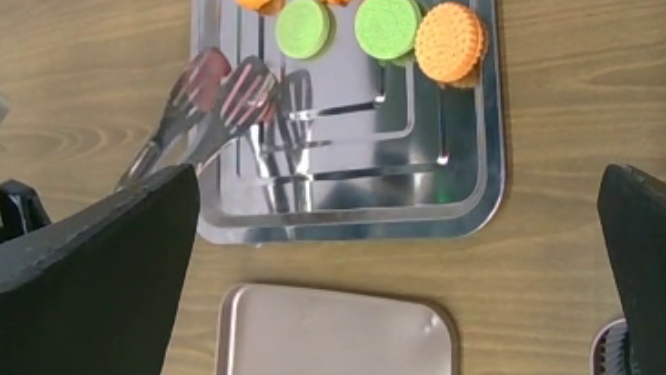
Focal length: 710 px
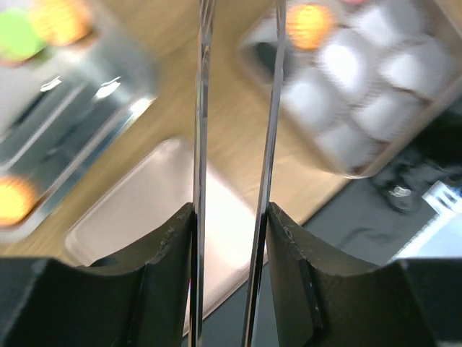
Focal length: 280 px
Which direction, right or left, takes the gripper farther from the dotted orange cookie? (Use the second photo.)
left
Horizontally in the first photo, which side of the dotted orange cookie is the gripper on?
left
